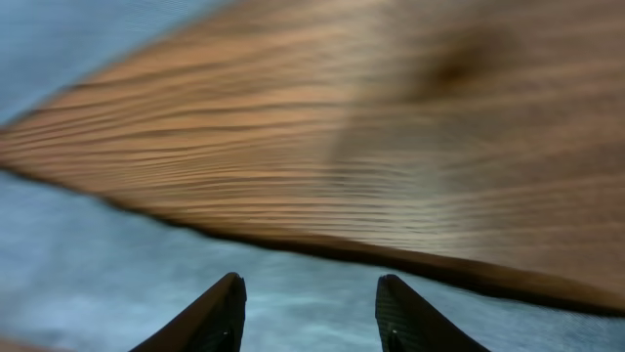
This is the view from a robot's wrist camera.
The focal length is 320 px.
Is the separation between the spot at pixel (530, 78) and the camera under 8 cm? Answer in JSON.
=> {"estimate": false}
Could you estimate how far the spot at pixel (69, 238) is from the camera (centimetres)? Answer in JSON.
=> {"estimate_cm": 25.4}
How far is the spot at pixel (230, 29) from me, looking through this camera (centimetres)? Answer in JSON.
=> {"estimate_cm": 14.3}
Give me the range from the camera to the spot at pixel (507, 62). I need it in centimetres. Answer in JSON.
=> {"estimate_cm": 11.7}
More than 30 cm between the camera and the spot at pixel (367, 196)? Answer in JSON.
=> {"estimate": false}
